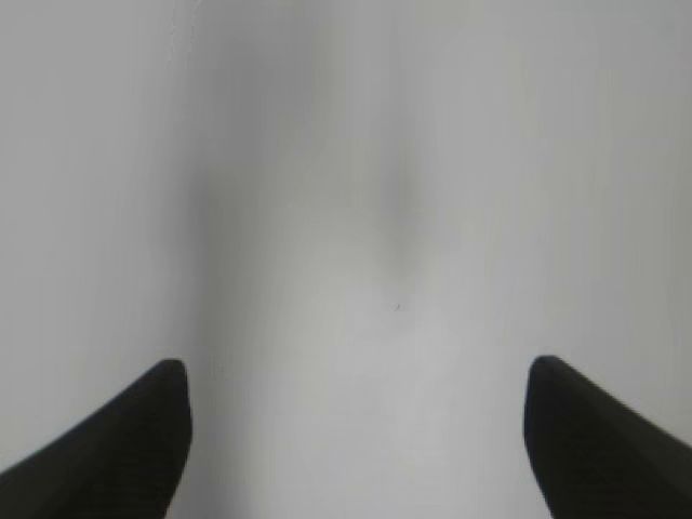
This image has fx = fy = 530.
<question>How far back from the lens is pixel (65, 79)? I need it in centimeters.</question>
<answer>28.6 centimeters.</answer>
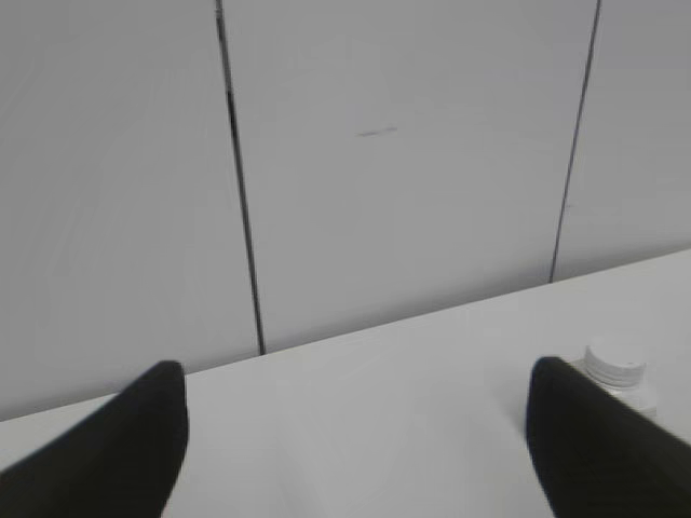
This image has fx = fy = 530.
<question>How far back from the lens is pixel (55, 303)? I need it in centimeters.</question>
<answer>50.5 centimeters.</answer>
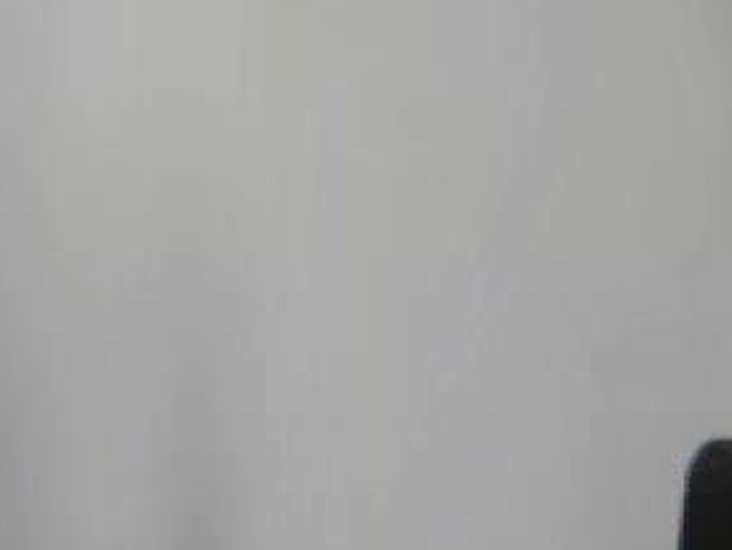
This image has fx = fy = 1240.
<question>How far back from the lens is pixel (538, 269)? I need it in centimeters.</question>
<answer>38.1 centimeters.</answer>
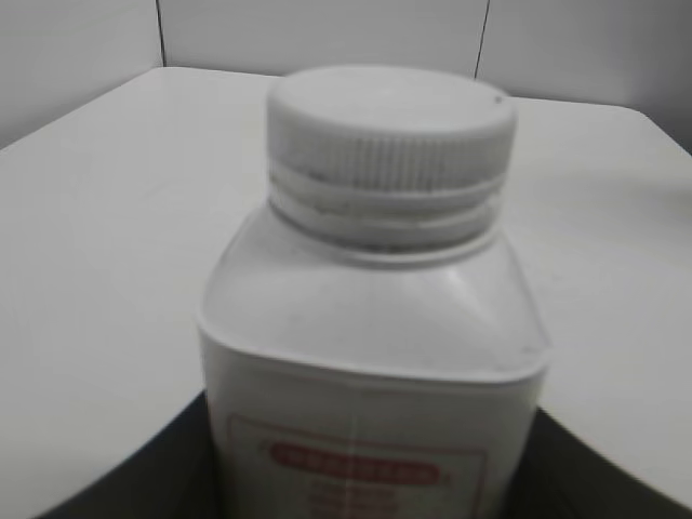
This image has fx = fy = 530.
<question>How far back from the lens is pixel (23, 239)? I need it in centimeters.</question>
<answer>33.7 centimeters.</answer>
